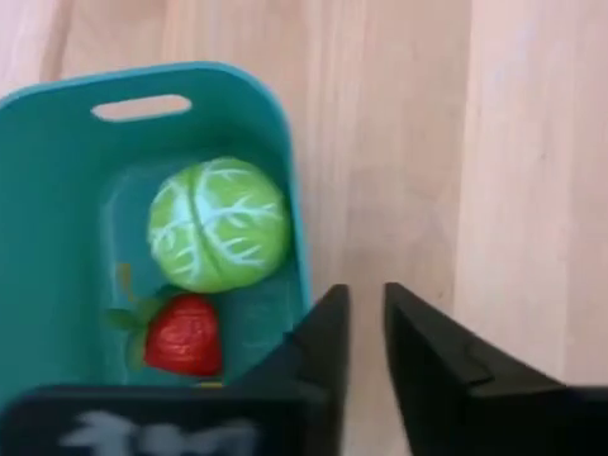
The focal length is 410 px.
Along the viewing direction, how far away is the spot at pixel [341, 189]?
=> About 17.9 cm from the camera.
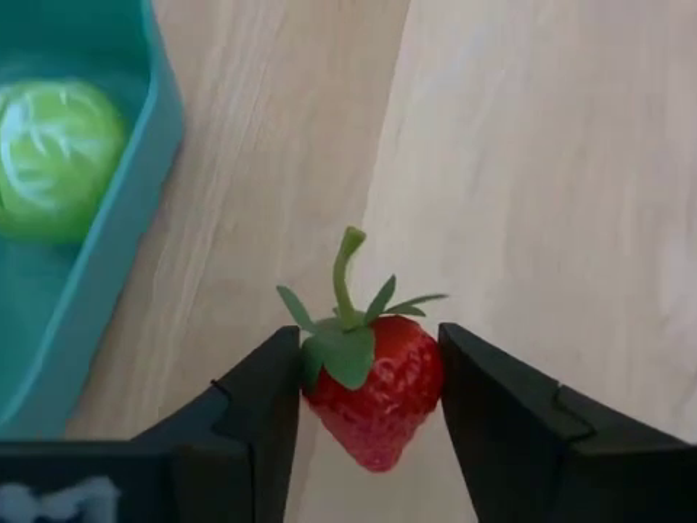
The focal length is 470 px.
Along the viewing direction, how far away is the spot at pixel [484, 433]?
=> About 8.0 cm from the camera.
